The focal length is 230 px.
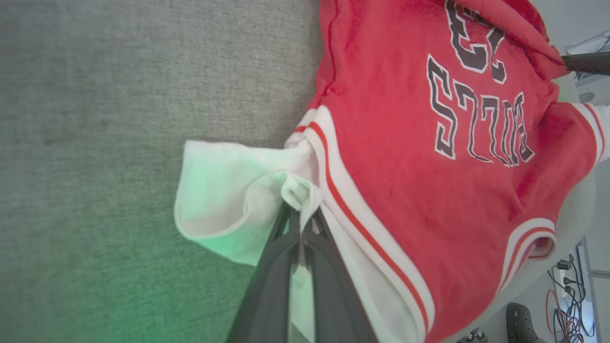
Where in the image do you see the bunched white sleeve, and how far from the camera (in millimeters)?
[219, 190], 95 millimeters

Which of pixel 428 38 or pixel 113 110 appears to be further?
pixel 428 38

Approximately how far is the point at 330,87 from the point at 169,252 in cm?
10.7

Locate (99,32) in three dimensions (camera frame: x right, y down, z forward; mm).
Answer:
(-81, -53, 88)

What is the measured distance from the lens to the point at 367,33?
0.441 feet

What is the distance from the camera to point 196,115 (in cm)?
9.9

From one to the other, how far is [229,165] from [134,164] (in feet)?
0.118

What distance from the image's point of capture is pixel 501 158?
20.8cm

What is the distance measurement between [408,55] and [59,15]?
0.182 meters

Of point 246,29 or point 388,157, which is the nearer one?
point 246,29

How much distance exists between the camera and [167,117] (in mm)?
95

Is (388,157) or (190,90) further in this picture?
(388,157)

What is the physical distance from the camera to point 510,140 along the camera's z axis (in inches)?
8.64

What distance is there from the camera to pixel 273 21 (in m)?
0.119

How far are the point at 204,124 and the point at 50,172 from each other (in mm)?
56

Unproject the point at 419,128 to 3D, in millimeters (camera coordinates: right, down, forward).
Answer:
(80, -25, 159)

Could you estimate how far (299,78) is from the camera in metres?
0.121

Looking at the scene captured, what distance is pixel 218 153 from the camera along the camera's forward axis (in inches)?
3.82
